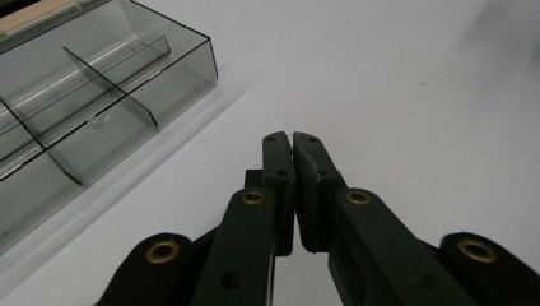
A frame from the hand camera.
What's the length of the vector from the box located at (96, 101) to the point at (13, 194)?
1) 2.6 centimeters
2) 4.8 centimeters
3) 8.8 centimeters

3

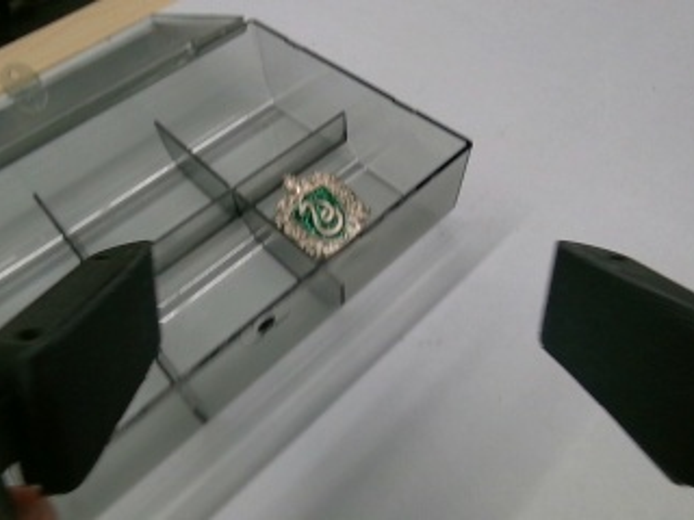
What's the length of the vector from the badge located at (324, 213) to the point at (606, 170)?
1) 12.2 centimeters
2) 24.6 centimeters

1

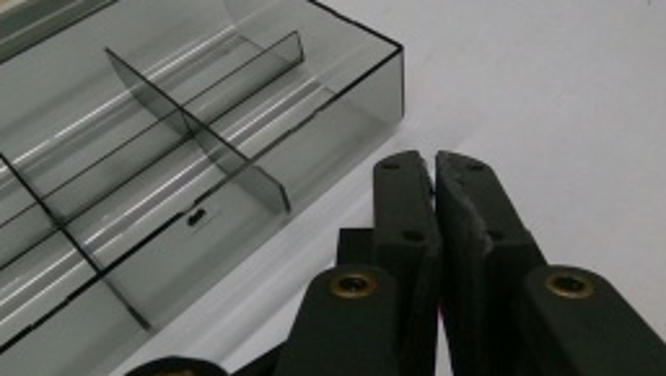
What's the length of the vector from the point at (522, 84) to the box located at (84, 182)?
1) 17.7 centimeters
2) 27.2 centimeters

1

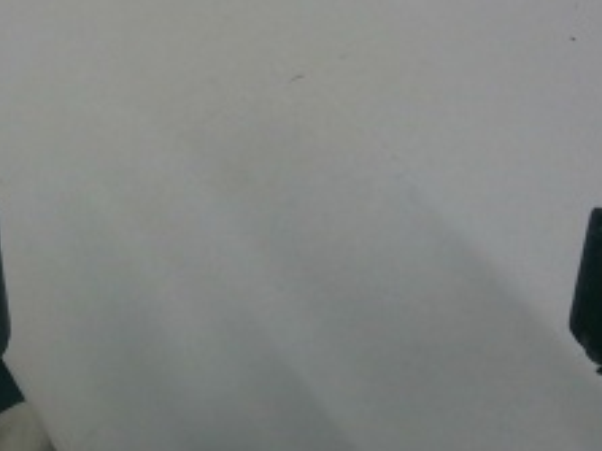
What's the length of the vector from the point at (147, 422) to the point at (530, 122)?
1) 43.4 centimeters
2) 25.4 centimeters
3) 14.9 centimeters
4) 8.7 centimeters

3

